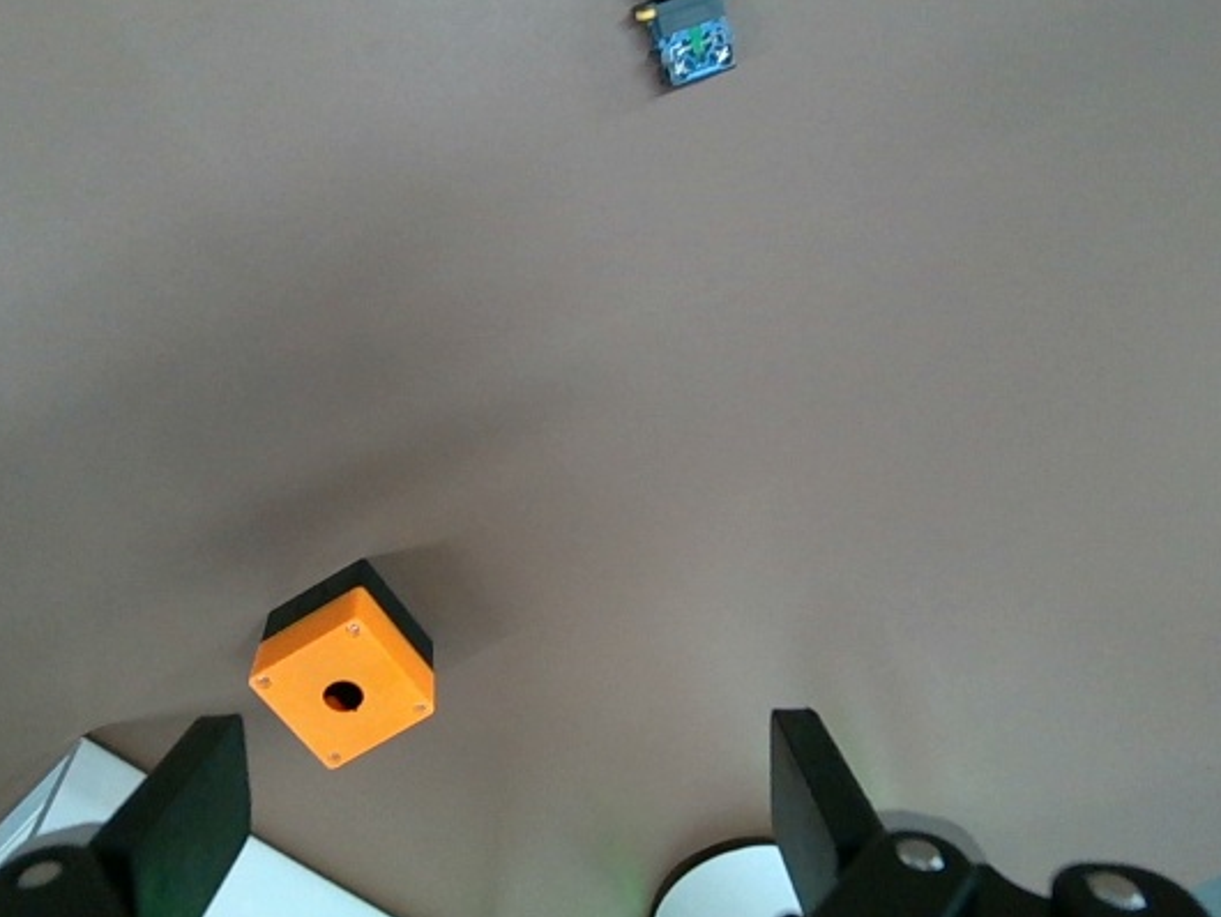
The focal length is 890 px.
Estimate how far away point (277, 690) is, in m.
0.481
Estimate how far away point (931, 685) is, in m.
0.621
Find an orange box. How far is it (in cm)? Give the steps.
Location: (344, 660)
Opposite edges: (299, 595), (386, 739)
Apparent span = √((386 − 299)² + (739 − 595)²) = 168 px
Real span ≈ 9.6 cm
Distance = focal length × real span ÷ apparent span = 890 × 9.6 ÷ 168 = 50.9 cm
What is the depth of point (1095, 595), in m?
0.611
